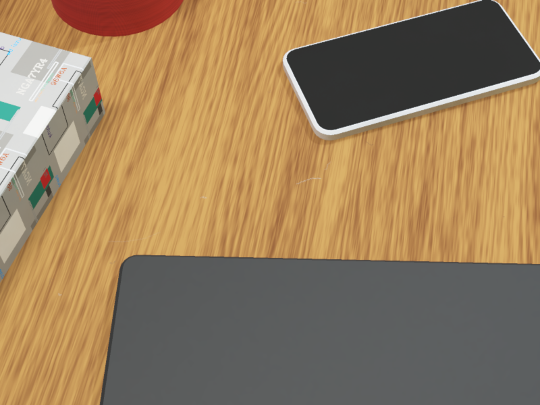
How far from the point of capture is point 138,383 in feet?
1.363

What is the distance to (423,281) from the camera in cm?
44.4

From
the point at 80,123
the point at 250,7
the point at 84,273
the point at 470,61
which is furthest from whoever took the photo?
the point at 250,7

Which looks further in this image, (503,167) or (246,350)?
(503,167)

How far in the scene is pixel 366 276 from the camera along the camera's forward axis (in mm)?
447

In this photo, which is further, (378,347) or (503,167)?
(503,167)

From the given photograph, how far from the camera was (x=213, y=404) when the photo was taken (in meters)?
0.409

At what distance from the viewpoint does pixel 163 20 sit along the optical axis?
22.27 inches

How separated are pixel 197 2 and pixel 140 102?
9.0 centimetres

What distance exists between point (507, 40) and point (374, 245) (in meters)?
0.167

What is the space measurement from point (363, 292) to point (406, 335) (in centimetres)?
3.0

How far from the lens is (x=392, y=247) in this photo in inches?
18.50

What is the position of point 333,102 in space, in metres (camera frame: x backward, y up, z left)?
(-0.516, 0.058, -0.037)

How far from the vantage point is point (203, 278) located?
0.447m

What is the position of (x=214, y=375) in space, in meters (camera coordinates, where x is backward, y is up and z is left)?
(-0.417, -0.081, 0.026)

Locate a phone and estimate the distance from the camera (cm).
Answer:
(410,68), 53.1 cm

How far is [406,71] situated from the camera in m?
0.529

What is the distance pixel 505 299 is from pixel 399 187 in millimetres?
89
